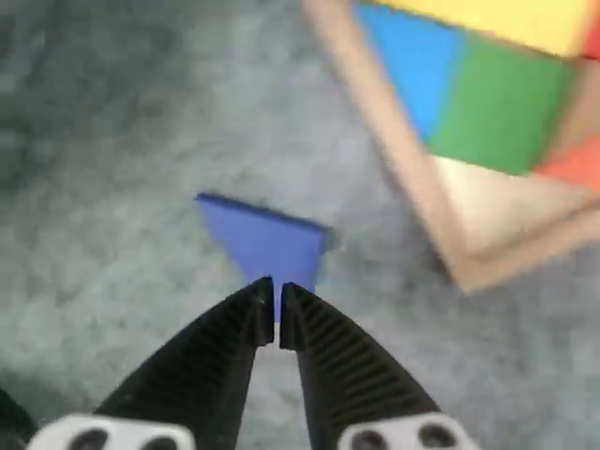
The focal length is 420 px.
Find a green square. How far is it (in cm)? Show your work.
Position in the image: (507, 96)
Endpoints: (451, 89), (553, 127)
Span in pixels = sqrt((553 - 451)**2 + (127 - 89)**2) = 109 px
Actual span ~ 3.6 cm
Distance from the camera = focal length * actual span / span in pixels = 420 * 3.6 / 109 = 13.9 cm
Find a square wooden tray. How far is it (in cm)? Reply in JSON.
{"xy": [494, 224], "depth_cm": 15.8}
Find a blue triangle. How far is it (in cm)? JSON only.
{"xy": [419, 51], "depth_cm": 12.8}
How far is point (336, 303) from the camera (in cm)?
17.4
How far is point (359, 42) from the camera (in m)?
0.13
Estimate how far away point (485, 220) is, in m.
0.16
